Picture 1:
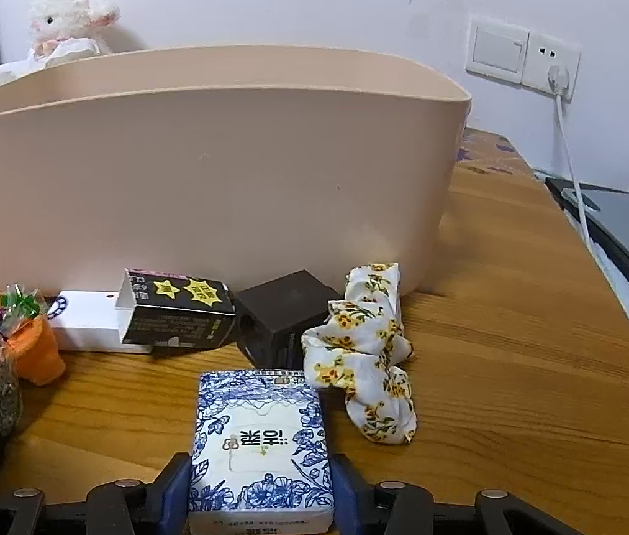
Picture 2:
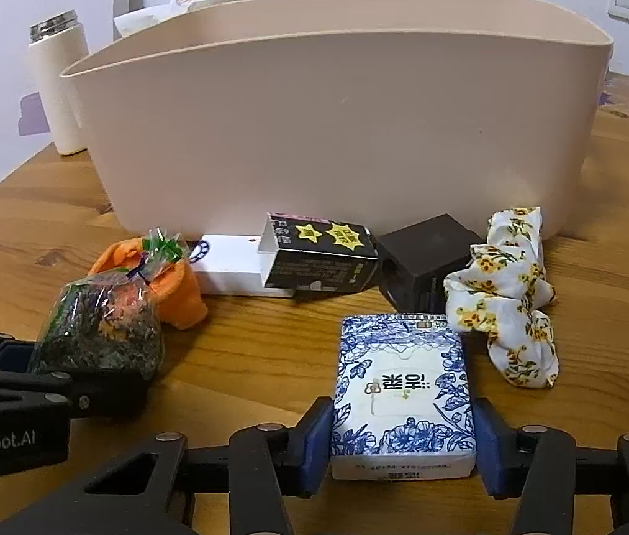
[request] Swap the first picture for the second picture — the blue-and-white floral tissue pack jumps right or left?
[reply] right
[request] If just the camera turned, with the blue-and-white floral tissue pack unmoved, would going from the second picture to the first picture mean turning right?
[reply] yes
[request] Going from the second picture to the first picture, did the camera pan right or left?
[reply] right
